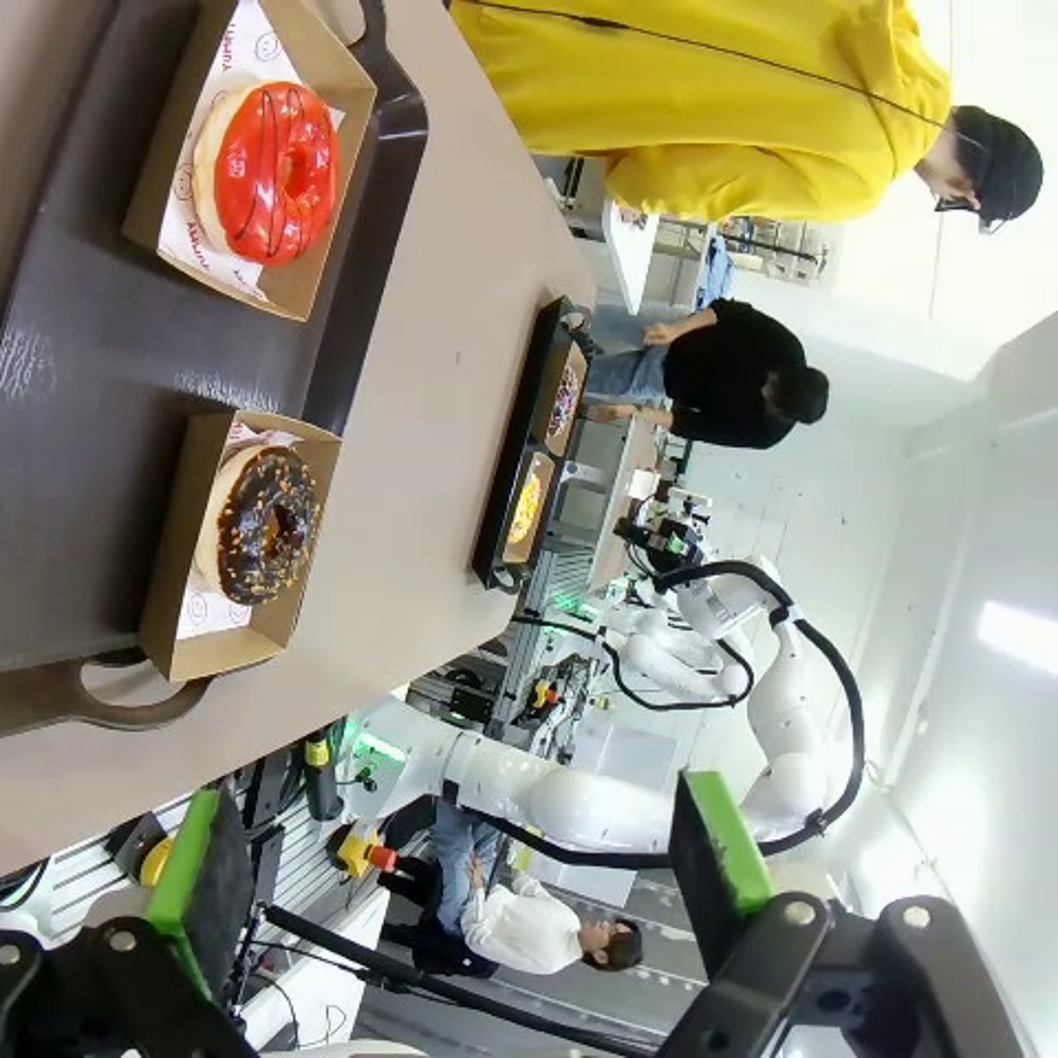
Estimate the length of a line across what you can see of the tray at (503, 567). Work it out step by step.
True size ≈ 40.8 cm
Edge pixels: (498, 588), (572, 304)
Size in the image = √((572 − 498)² + (588 − 304)²) = 293 px
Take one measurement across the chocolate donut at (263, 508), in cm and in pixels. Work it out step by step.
True size ≈ 8.9 cm
Edge pixels: (240, 603), (278, 449)
Size in the image = √((278 − 240)² + (603 − 449)²) = 159 px
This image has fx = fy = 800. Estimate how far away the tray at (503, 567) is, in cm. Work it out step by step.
Distance = focal length × true size ÷ size in the image = 800 × 40.8 ÷ 293 = 111.4 cm
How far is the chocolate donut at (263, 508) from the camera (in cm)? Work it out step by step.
Distance = focal length × true size ÷ size in the image = 800 × 8.9 ÷ 159 = 44.8 cm
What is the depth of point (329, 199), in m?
0.382
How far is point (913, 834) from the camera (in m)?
3.285
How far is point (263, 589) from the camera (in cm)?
45.4
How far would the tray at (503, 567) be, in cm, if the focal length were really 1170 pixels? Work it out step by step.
Distance = focal length × true size ÷ size in the image = 1170 × 40.8 ÷ 293 = 162.9 cm
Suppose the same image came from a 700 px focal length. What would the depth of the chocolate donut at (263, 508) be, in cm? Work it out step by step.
Distance = focal length × true size ÷ size in the image = 700 × 8.9 ÷ 159 = 39.2 cm
